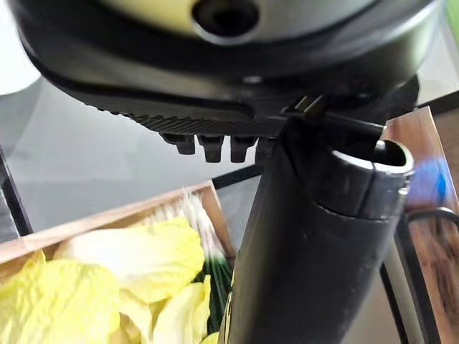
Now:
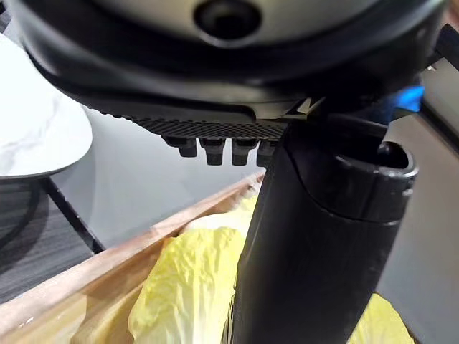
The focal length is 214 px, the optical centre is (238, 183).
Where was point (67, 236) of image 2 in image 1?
out of view
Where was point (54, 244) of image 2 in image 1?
out of view
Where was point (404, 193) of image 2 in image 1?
on the gripper
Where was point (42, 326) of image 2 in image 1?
out of view
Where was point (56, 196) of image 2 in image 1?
out of view
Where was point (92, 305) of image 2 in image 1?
out of view
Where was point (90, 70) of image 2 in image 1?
on the gripper
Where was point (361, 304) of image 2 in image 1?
on the gripper
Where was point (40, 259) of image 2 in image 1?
out of view
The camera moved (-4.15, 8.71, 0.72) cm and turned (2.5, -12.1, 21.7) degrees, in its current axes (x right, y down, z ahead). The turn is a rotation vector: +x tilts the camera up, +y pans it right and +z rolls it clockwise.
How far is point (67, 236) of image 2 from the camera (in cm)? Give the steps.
In image 1: out of view, so can't triangulate
Depth by eye ≈ 86.5 cm
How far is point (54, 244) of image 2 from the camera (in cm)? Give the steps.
In image 1: out of view, so can't triangulate
Depth by eye ≈ 81.0 cm
